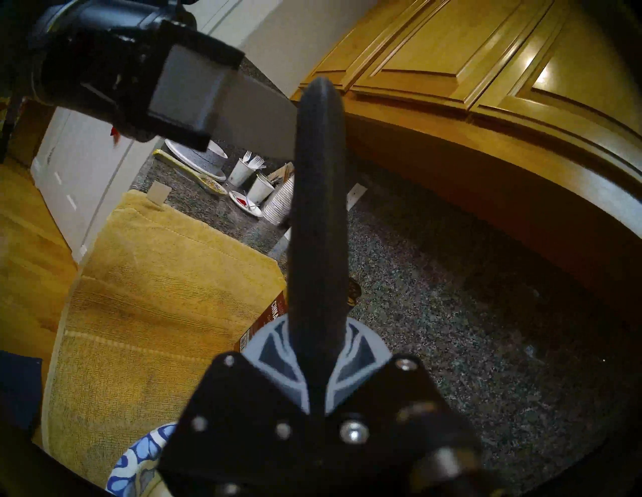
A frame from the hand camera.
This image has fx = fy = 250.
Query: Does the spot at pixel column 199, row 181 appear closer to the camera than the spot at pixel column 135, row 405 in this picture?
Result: No.
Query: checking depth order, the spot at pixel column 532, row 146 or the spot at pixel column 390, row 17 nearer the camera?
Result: The spot at pixel column 532, row 146.
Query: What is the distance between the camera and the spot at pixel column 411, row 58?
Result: 54.8 cm.
